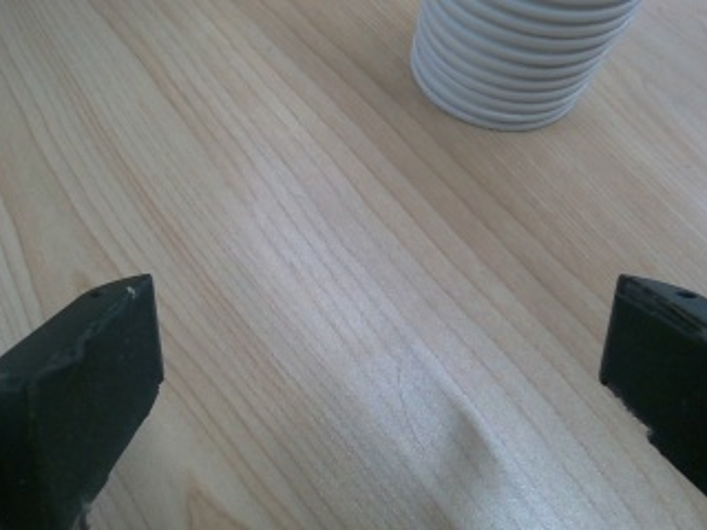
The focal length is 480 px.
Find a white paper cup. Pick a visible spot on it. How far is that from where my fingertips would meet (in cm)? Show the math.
Where the fingertips would meet: at (375, 292), depth: about 11.2 cm
White paper cup: at (509, 54), depth: about 15.8 cm
Ahead = object depth - fingertip depth = 15.8 - 11.2 = 4.6 cm
Right of the fingertips: about 4.8 cm
Down from the fingertips: about -7.6 cm
Straight-line distance = sqrt(ahead^2 + right^2 + down^2) = sqrt(4.6^2 + 4.8^2 + (-7.6)^2) = 10.1 cm
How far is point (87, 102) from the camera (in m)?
0.182
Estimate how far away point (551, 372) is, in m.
0.142
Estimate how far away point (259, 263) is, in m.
0.154
